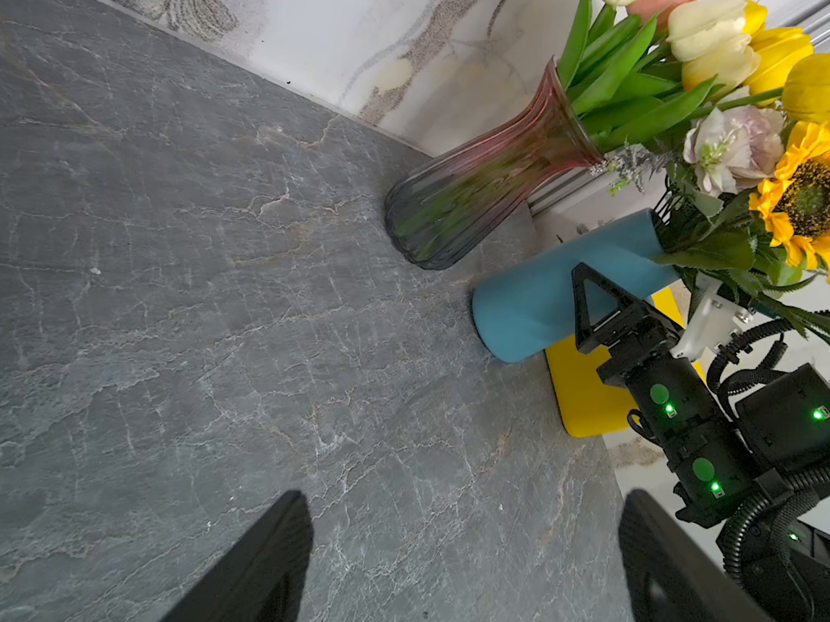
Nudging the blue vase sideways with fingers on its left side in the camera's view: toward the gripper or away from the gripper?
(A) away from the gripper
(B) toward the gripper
(A) away from the gripper

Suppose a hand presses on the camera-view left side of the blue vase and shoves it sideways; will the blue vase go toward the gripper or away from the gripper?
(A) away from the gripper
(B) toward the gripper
(A) away from the gripper

